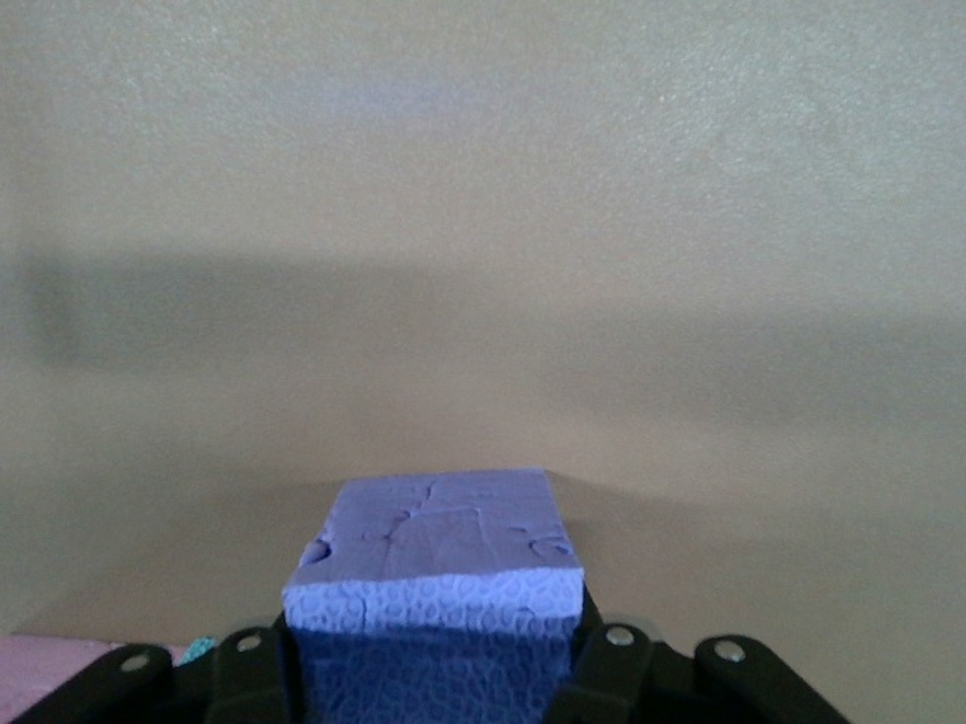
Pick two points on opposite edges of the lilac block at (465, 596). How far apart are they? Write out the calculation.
Real span ≈ 5.9 cm
Opposite edges: (283, 596), (581, 596)
Apparent span = 581 - 283 = 298 px
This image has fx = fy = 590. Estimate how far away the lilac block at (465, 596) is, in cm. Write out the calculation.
Distance = focal length * real span / apparent span = 590 * 5.9 / 298 = 11.7 cm
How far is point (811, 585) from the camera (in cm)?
17.8
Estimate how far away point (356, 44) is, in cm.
14.0
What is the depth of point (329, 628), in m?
0.114
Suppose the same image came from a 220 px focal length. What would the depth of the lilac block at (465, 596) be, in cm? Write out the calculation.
Distance = focal length * real span / apparent span = 220 * 5.9 / 298 = 4.4 cm
